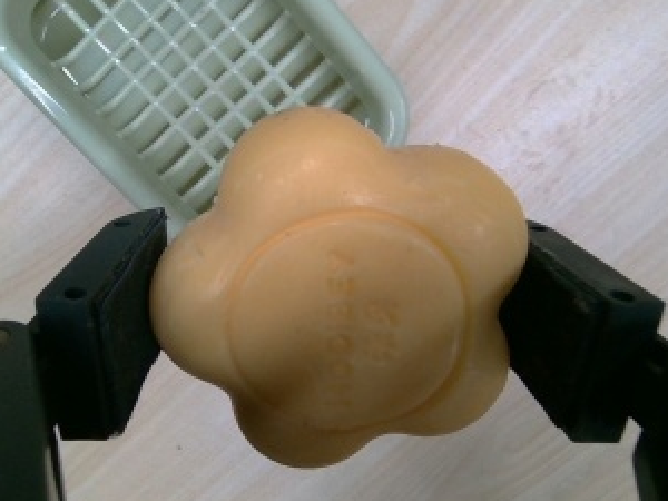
Depth-wise, of the green soap dish at pixel x=96, y=54 and the orange flower-shaped soap at pixel x=339, y=317, the nearer is the orange flower-shaped soap.
Comparing point x=27, y=43 and point x=544, y=462, the smaller distance from the camera belongs to point x=27, y=43.
The extra depth of point x=219, y=435 over point x=272, y=335 is 12.3 cm.
Point x=528, y=210 appears at a camera distance of 19.2 cm.
Looking at point x=252, y=390 and point x=657, y=226, what sits nearer the lens is point x=252, y=390.
A string stretched from point x=252, y=390 to the orange flower-shaped soap at pixel x=339, y=317 would measure 2.0 cm.
The distance from the green soap dish at pixel x=96, y=54 to point x=27, y=43 is 2.0 cm.
